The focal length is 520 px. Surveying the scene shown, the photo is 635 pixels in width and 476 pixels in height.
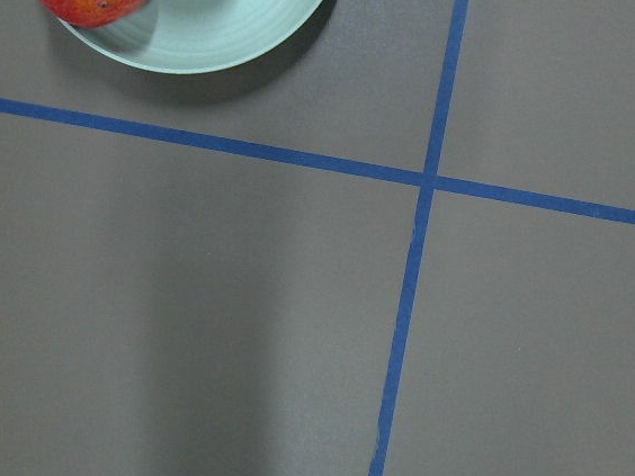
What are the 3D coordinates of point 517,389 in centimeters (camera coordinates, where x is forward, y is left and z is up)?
(39.7, -15.1, -11.5)

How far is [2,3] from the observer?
1.251 ft

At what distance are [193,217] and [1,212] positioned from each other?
0.144m

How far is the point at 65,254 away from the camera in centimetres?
39.0

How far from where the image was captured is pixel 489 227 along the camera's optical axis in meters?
0.393

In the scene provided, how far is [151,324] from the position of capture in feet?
1.288

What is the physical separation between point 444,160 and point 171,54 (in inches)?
8.36

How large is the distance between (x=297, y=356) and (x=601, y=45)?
0.328m

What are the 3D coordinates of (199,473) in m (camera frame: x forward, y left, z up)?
(0.397, 0.089, -0.179)

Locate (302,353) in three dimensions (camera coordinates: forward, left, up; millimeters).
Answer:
(395, 12, -88)

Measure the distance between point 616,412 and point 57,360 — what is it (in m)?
0.425

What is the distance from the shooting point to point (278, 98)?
38.8cm

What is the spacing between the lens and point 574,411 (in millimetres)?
398

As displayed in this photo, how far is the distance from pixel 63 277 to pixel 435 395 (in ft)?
0.966

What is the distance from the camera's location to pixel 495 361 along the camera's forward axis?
396 millimetres

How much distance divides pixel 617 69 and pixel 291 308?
30.6 centimetres

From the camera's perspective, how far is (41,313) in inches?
15.41

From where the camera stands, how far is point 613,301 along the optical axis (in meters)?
0.396
